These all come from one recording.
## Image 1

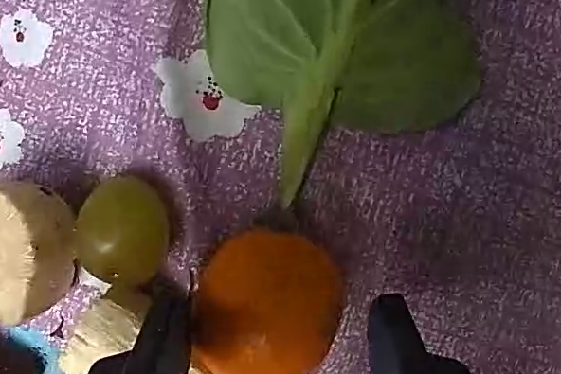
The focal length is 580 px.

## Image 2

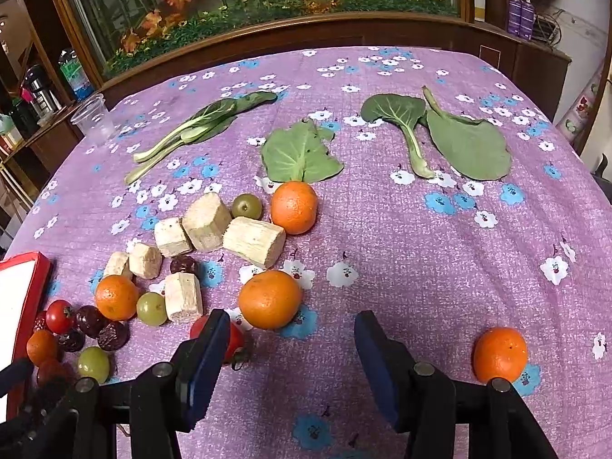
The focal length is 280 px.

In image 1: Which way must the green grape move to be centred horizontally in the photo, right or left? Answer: Right
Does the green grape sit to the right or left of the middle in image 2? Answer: Left
